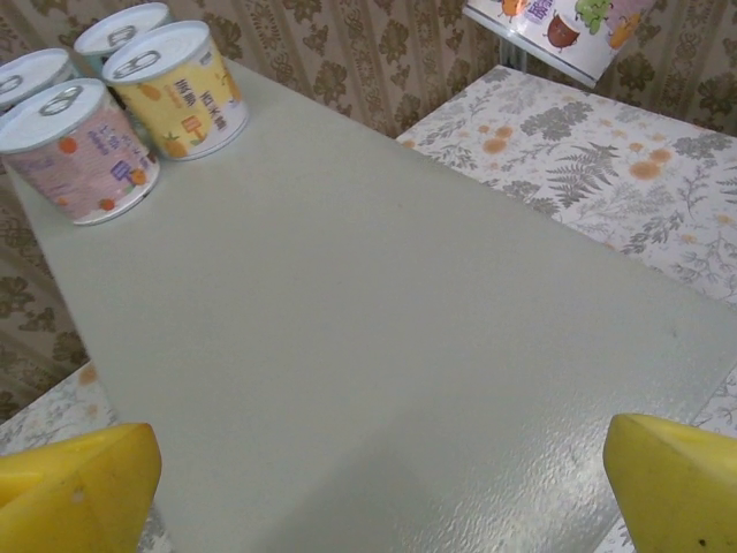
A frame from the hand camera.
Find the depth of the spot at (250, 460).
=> About 0.175 m.
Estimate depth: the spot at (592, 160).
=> About 0.714 m.
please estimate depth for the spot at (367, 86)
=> About 0.784 m.
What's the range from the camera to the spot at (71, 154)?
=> About 0.262 m.
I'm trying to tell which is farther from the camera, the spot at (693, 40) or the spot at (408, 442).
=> The spot at (693, 40).
